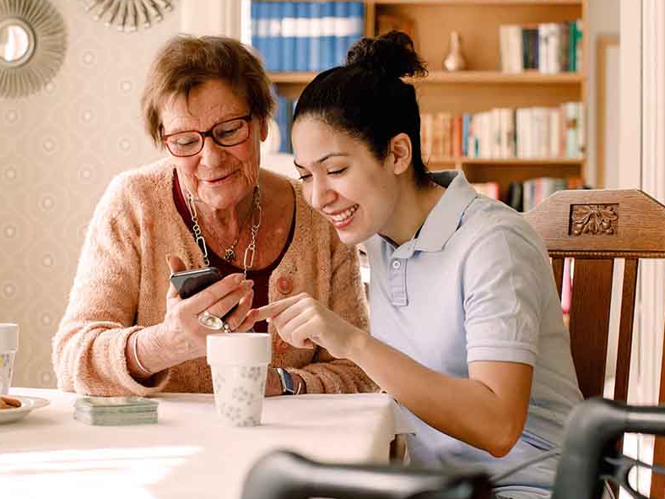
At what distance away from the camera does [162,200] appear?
195 cm

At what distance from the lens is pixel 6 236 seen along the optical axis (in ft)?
11.0

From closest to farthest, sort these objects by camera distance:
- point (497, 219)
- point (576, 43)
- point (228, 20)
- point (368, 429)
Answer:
point (368, 429), point (497, 219), point (228, 20), point (576, 43)

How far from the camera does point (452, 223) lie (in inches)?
63.4

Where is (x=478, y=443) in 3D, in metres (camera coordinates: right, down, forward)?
(0.21, 0.28, 1.40)

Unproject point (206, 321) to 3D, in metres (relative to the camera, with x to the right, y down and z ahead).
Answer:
(-0.20, 0.11, 1.51)

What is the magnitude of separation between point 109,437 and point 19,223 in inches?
91.5

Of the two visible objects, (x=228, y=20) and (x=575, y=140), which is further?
(x=575, y=140)

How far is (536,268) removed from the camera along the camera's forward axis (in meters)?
1.54

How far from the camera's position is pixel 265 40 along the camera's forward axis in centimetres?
542

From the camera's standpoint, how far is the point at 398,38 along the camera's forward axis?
67.3 inches

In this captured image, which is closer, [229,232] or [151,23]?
[229,232]

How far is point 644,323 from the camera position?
302 cm

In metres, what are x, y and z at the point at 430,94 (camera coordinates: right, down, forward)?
(0.58, -0.92, 5.86)

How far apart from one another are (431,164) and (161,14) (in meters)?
2.76

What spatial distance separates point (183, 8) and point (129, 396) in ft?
6.39

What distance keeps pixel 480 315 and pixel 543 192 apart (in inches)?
169

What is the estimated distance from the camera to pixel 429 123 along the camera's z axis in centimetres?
571

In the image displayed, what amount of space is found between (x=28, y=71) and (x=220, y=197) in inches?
70.2

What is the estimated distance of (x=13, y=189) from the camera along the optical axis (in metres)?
3.36

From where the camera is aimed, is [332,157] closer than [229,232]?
Yes

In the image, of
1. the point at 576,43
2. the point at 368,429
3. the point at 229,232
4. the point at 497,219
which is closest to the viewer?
the point at 368,429

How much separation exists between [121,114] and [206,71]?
1583 millimetres
